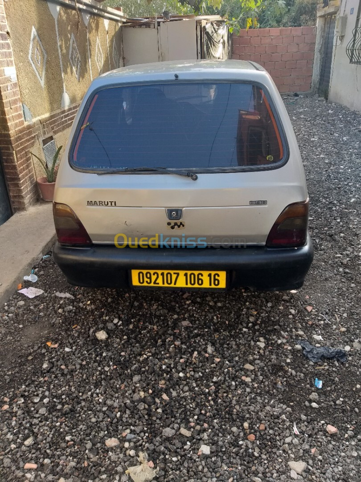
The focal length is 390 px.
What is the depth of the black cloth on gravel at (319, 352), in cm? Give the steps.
Edge pixels: (297, 343), (347, 354)
Physical size ≈ 34.2 cm
Size in pixels = √((347 − 297)² + (354 − 343)²) = 51 px
Depth = focal length × physical size ÷ size in pixels = 390 × 34.2 ÷ 51 = 261.5 cm
